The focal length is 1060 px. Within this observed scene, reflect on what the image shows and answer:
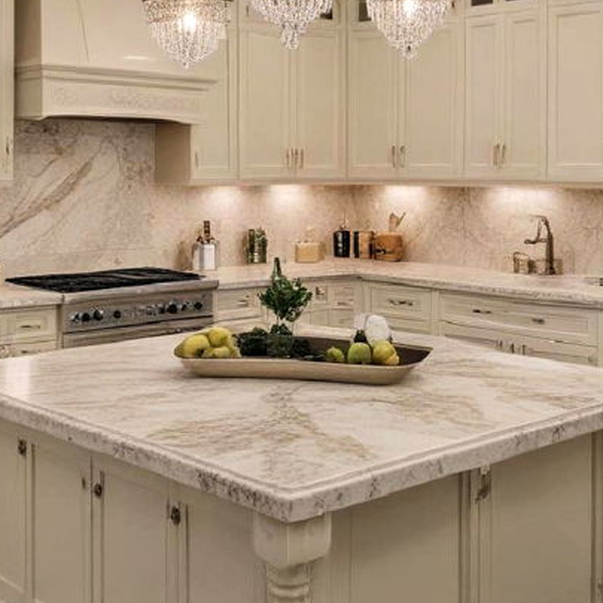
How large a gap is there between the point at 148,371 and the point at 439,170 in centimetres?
330

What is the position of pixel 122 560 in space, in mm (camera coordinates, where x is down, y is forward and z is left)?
(703, 2887, 484)

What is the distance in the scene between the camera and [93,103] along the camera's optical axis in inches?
217

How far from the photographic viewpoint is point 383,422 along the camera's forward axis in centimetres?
270

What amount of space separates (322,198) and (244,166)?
935mm

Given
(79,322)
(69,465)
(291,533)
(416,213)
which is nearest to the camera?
(291,533)

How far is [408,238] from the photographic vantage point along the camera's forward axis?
699cm

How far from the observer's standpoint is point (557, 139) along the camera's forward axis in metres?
5.60

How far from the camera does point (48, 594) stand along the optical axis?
127 inches

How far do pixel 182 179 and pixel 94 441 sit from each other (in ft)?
12.1

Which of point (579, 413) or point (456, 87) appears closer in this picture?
point (579, 413)

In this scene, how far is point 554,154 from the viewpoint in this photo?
5620 millimetres

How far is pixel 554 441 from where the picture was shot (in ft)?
8.74

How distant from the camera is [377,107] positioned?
6.60 meters

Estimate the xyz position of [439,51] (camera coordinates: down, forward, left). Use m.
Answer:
(-1.46, 6.18, -0.81)

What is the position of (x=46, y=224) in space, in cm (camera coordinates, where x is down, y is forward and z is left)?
(-43, 594, 141)

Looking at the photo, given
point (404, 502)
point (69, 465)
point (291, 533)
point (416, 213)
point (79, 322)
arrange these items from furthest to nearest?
point (416, 213) > point (79, 322) > point (69, 465) > point (404, 502) > point (291, 533)

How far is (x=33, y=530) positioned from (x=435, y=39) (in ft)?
13.2

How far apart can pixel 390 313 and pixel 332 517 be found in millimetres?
3825

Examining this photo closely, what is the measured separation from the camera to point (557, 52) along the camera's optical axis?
18.2ft

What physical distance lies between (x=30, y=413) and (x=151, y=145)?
12.1 ft

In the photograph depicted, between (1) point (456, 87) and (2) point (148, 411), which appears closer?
(2) point (148, 411)

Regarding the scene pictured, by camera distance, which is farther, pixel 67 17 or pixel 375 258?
pixel 375 258
